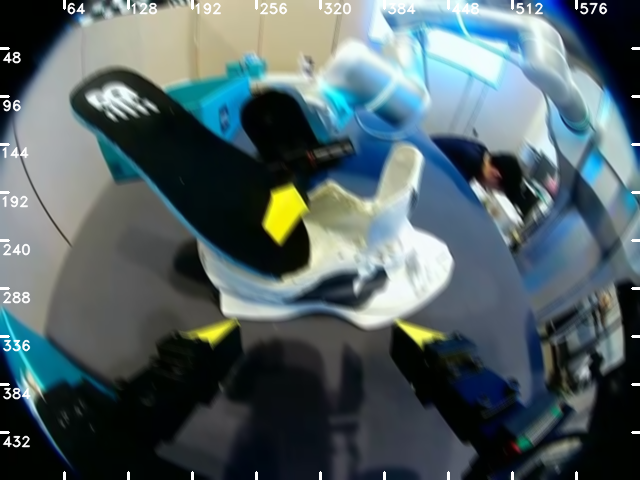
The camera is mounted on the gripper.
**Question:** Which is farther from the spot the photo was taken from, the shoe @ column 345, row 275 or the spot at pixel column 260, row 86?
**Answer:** the spot at pixel column 260, row 86

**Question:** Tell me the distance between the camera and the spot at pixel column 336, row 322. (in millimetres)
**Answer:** 223mm

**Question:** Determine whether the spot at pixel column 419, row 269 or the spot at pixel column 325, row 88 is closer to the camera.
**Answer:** the spot at pixel column 419, row 269

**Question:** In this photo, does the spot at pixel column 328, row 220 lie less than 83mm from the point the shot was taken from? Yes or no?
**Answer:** no

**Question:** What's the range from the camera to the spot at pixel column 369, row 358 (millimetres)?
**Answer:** 201mm

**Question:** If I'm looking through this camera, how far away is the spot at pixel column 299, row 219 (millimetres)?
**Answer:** 192mm

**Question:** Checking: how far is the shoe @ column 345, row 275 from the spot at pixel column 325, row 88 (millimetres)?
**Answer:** 282mm

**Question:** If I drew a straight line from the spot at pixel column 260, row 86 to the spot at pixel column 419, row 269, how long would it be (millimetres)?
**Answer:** 1888mm

